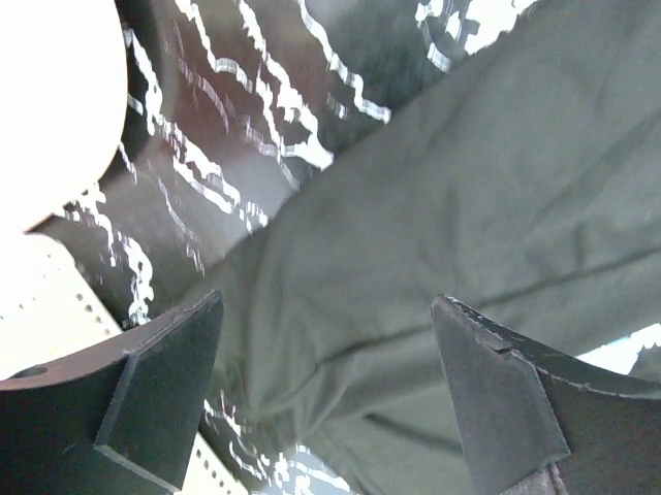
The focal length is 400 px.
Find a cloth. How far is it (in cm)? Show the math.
Position in the image: (506, 195)
Endpoints: (376, 133), (564, 351)
Size in pixels = √((564 - 376)² + (351 - 133)²) = 288 px
Real size ≈ 15.1 cm
Distance = focal length × real size / size in pixels = 400 × 15.1 / 288 = 21.0 cm
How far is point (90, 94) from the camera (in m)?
0.207
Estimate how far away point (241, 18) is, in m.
0.193
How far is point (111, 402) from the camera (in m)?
0.074
